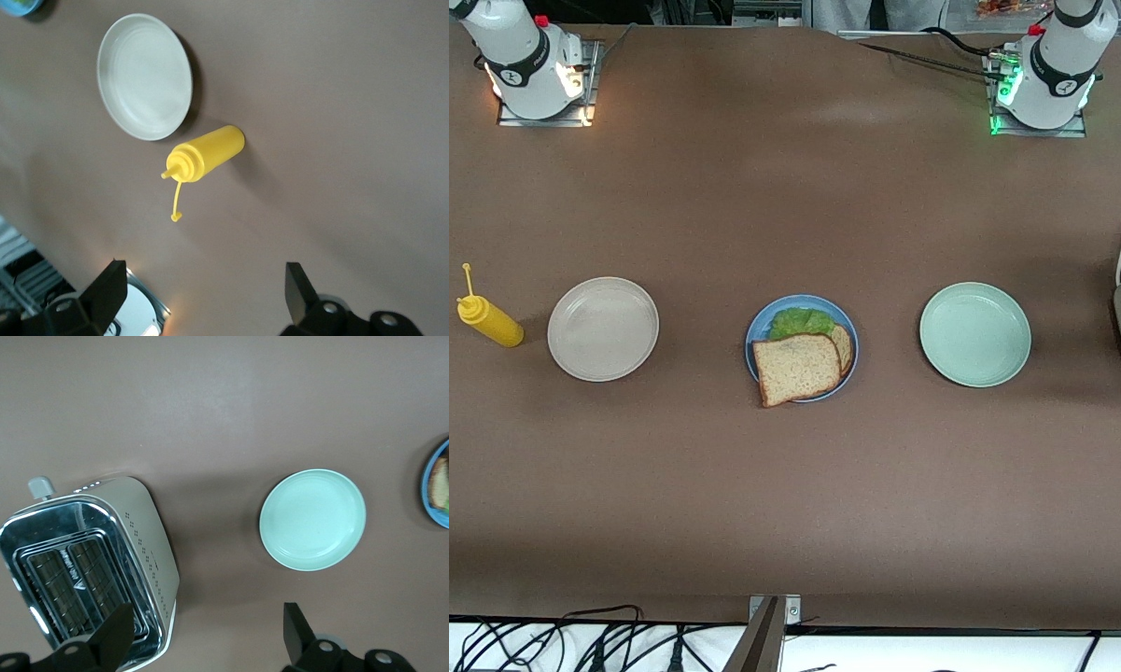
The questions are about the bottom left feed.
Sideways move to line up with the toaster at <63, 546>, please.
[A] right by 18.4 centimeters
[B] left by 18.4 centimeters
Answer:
B
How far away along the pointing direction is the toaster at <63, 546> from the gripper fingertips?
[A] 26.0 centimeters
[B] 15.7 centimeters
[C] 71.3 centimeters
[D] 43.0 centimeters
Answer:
B
